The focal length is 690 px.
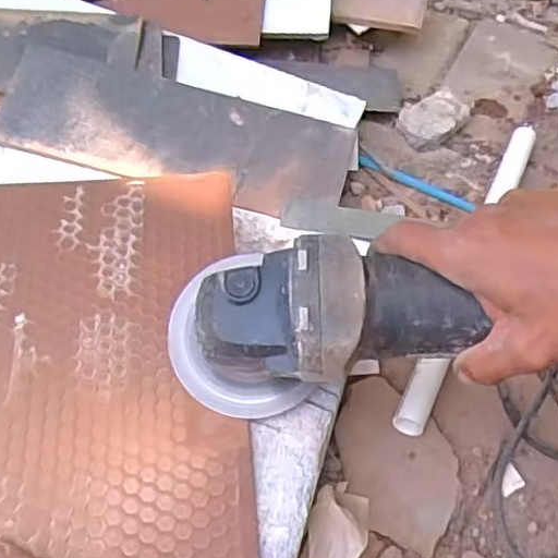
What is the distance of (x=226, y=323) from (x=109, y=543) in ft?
0.43

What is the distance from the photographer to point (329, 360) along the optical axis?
33.1cm

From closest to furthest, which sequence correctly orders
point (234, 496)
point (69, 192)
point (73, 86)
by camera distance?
point (234, 496) → point (69, 192) → point (73, 86)

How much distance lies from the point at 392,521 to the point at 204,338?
0.20 meters

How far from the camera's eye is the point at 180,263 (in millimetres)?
456

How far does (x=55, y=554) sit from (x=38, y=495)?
0.110 feet

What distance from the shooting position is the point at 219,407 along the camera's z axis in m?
0.40

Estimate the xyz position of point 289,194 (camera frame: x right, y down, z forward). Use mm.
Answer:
(8, -69, 561)

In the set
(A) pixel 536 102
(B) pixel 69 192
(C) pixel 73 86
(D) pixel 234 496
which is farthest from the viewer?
(A) pixel 536 102

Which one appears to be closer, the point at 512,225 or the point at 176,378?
the point at 512,225

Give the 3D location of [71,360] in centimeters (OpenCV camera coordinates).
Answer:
(-12.5, 4.9, 41.7)

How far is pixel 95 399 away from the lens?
40.5cm

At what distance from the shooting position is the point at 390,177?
0.64 m

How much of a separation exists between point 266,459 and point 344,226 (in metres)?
0.22

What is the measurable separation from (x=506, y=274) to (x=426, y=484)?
0.21m

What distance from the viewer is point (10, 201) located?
0.48 m

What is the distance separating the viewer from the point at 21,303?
0.44m

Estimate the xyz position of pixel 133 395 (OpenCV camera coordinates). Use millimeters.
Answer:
(-86, 69, 407)

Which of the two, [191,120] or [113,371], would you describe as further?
[191,120]

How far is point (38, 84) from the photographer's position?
1.921 feet

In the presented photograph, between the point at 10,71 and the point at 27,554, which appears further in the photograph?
the point at 10,71

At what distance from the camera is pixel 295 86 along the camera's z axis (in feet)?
2.09

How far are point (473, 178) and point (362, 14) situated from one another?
20.7cm
